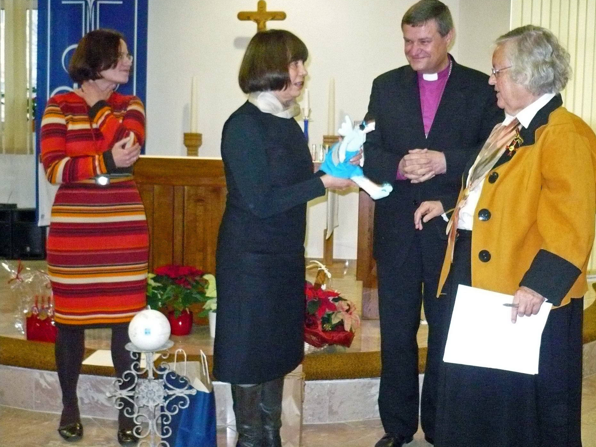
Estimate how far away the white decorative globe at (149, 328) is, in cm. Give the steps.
Endpoints: (147, 305), (147, 350)
Real size ≈ 14.3 cm
Size in the image = 350 - 305 = 45 px
Focal length ≈ 660 px
Depth = focal length * real size / size in the image = 660 * 14.3 / 45 = 209.7 cm
